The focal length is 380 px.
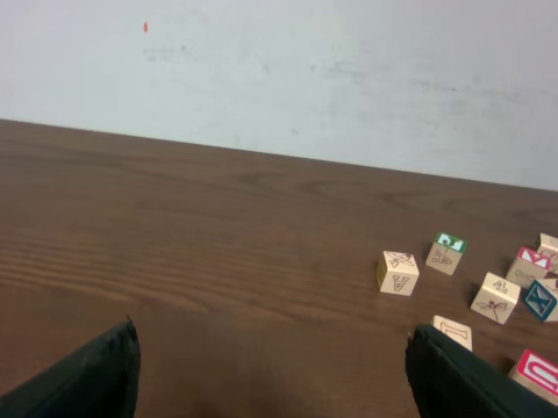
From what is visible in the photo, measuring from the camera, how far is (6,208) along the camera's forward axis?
403 millimetres

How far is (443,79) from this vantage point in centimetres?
55.0

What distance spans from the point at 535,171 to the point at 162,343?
62.6 cm

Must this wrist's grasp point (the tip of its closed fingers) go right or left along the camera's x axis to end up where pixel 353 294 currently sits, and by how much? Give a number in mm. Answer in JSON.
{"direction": "right", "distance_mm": 73}

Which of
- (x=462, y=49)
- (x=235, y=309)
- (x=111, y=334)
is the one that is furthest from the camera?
(x=462, y=49)

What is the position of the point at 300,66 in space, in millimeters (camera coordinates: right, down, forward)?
(31, -207, 548)

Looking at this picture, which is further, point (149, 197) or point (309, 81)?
point (309, 81)

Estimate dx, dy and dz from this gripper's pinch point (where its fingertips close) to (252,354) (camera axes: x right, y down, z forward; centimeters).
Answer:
(-1.8, 7.7, 19.1)

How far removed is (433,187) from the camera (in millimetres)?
584

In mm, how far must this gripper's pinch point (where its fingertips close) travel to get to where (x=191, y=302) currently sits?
243

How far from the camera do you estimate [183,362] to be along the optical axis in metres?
0.27

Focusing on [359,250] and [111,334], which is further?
[359,250]

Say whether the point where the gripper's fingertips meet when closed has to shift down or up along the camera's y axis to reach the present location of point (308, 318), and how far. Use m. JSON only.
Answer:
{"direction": "down", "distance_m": 0.060}

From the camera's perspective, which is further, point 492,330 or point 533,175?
point 533,175

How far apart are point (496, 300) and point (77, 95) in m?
0.62

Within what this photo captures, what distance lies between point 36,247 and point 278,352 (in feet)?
0.82

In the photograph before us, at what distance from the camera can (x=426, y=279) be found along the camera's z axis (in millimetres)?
390

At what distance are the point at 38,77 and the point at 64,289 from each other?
41.7 cm

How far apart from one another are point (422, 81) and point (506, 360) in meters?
0.40

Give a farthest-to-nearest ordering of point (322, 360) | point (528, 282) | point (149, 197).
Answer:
point (149, 197) > point (528, 282) > point (322, 360)

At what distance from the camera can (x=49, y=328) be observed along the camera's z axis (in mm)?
281

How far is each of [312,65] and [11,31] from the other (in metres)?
0.44

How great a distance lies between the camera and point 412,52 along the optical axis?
0.53m

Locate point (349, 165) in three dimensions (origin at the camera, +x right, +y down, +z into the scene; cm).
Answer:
(11.3, -7.0, 61.3)

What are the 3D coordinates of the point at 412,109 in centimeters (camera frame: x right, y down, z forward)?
(20.1, -15.1, 57.3)

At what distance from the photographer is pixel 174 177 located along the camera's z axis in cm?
51.0

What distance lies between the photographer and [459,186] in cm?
60.0
